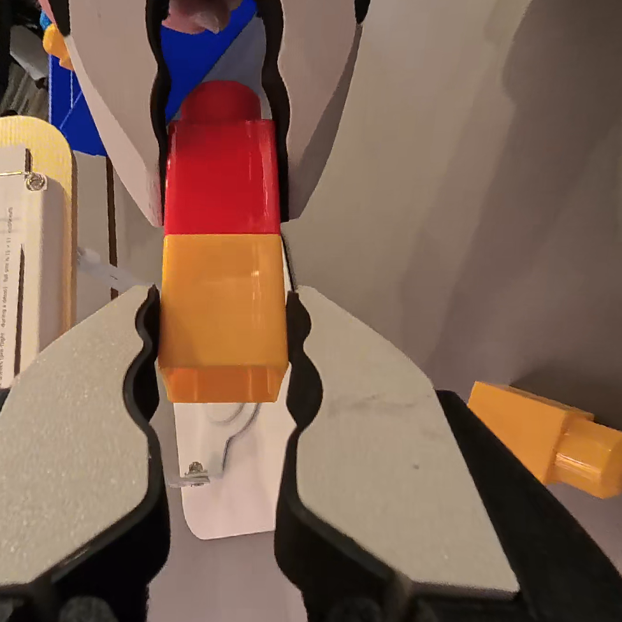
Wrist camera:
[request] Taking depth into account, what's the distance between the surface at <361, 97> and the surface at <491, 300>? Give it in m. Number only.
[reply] 0.17
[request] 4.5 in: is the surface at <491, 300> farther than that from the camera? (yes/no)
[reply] Yes.
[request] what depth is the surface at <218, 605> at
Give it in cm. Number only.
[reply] 38
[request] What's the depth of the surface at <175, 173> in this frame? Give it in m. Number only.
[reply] 0.14
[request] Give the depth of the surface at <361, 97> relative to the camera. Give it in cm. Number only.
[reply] 36
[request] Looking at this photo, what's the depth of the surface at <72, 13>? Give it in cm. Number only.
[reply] 13
